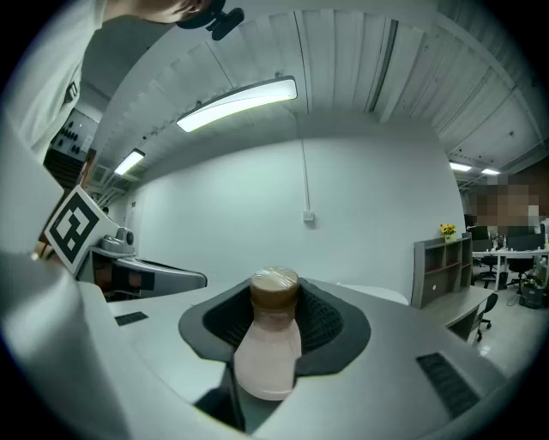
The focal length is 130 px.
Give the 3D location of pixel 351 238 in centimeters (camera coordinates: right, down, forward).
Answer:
(67.9, 18.6, 103.5)

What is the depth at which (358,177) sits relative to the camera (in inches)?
43.31

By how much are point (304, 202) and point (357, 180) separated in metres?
0.563

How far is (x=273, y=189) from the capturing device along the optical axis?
130.5 centimetres

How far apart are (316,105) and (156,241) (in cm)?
314.0

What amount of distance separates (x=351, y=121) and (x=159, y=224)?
10.512 ft

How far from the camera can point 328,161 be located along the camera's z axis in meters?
1.201

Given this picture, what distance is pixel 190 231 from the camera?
1535 millimetres

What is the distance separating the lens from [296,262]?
1123 mm

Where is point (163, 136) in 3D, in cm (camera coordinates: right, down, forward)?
(-185.1, -135.7, 155.9)

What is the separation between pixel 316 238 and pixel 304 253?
7.08 inches

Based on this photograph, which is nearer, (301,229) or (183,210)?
(301,229)

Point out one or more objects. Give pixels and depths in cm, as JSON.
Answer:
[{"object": "brown cap", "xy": [274, 294], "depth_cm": 8.1}]

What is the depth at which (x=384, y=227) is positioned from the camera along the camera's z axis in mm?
968

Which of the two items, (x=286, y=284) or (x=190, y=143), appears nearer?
(x=286, y=284)

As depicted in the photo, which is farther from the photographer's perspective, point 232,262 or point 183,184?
point 183,184

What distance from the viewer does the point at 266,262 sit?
3.924 feet

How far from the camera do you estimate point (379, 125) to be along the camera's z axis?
1.110 m
